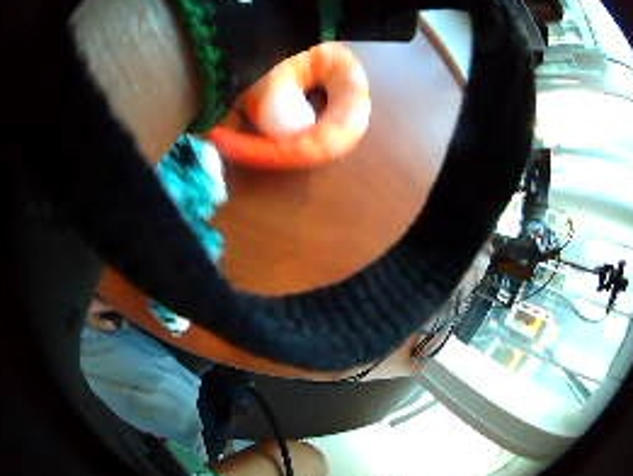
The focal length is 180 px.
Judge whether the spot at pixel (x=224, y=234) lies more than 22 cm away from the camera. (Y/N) N
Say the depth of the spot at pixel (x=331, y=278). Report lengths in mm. ~213 mm
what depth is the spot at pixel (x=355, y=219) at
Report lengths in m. ~0.201 m
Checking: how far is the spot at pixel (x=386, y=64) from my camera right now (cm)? ~14.8 cm
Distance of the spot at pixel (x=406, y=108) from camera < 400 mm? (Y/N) Y
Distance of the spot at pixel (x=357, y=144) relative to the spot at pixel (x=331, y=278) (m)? ~0.153 m
